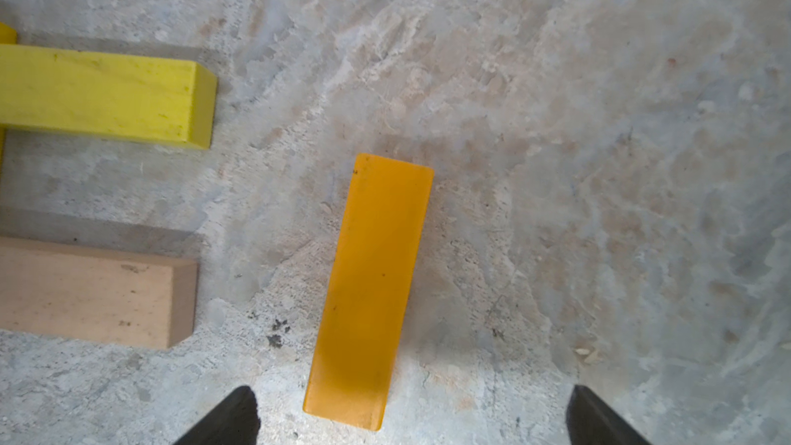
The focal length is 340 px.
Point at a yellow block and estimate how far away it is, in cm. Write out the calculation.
Pixel: (369, 283)
Edge pixels: (329, 283), (407, 300)
Apparent size = √((407 − 329)² + (300 − 283)²) = 80 px
Real size ≈ 2.9 cm
Distance = focal length × real size / apparent size = 340 × 2.9 / 80 = 12.3 cm
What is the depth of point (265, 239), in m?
0.14
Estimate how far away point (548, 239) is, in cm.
13.5
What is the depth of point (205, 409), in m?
0.14
